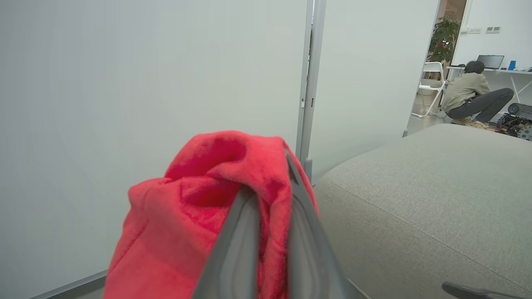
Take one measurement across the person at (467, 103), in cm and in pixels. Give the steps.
Physical size ≈ 53.1 cm
Edge pixels: (453, 119), (487, 82)
Size in pixels = √((487 − 453)² + (119 − 82)²) = 50 px
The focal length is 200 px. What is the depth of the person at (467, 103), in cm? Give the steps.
Distance from the camera = focal length × physical size / size in pixels = 200 × 53.1 / 50 = 212.4 cm
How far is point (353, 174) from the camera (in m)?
0.549
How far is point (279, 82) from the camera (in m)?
0.686
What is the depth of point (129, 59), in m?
0.424
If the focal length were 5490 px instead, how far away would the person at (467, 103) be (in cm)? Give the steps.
Distance from the camera = focal length × physical size / size in pixels = 5490 × 53.1 / 50 = 5830.4 cm
